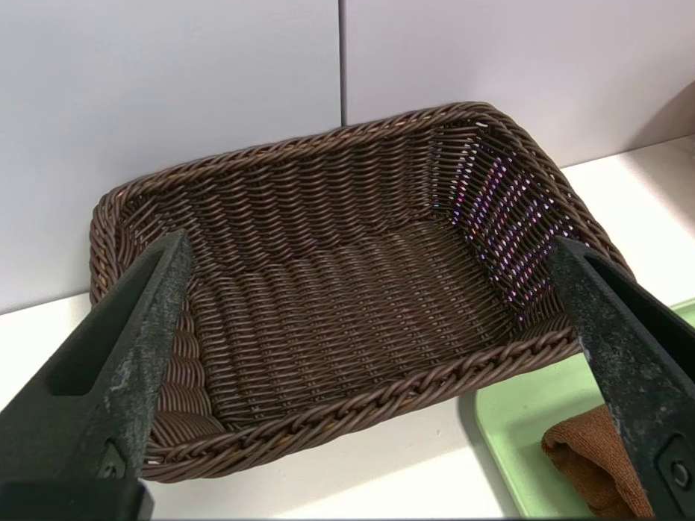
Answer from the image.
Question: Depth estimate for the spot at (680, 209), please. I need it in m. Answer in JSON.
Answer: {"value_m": 0.435}

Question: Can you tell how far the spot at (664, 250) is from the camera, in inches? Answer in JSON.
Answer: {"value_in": 16.1}

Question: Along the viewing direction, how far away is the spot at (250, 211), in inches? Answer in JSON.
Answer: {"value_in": 13.8}

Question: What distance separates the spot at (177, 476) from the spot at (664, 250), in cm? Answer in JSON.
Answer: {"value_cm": 40.8}

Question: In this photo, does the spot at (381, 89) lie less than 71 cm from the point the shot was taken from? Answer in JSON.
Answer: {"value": true}

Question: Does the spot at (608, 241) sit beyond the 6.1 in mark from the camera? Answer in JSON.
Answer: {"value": true}

